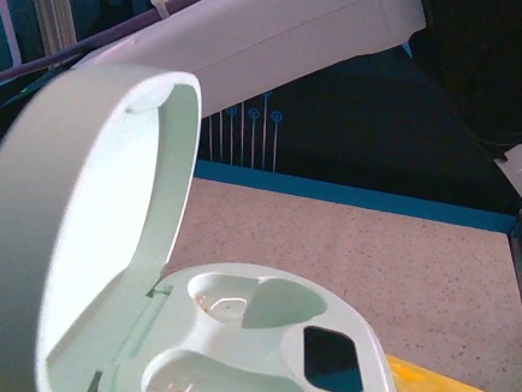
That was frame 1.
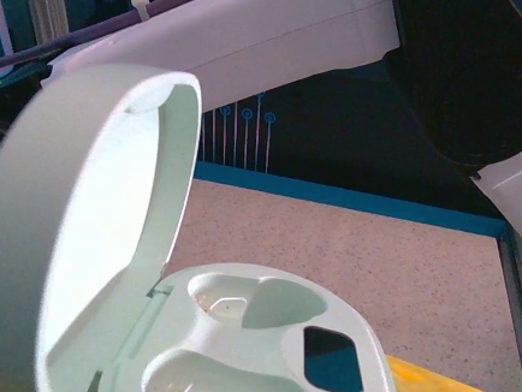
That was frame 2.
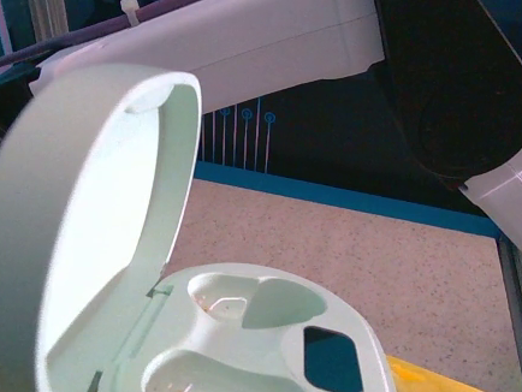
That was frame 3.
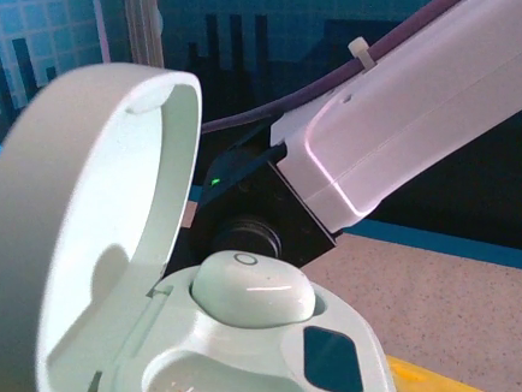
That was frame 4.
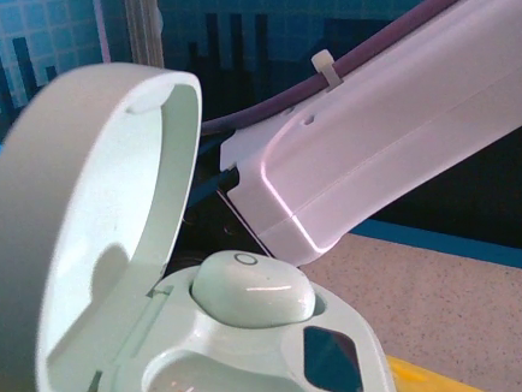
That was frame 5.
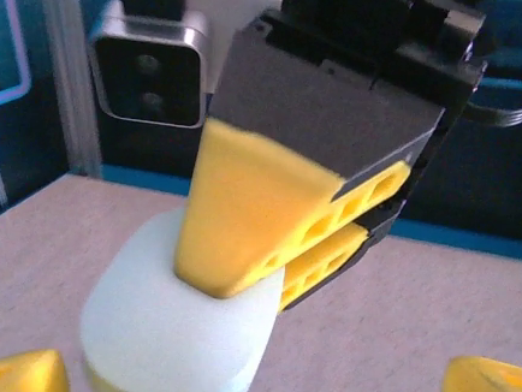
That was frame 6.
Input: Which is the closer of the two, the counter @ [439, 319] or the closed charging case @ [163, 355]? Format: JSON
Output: {"result": "closed charging case"}
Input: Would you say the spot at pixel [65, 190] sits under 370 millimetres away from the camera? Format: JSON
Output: {"result": false}
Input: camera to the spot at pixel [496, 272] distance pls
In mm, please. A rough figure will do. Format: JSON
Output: {"result_mm": 563}
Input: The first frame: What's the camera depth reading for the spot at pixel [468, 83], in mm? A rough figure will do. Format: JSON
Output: {"result_mm": 223}
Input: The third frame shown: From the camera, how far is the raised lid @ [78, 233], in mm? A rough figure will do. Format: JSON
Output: {"result_mm": 67}
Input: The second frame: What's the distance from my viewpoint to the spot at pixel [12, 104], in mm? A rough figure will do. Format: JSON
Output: {"result_mm": 246}
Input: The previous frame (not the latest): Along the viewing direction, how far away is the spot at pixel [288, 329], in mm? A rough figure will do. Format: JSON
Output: {"result_mm": 70}
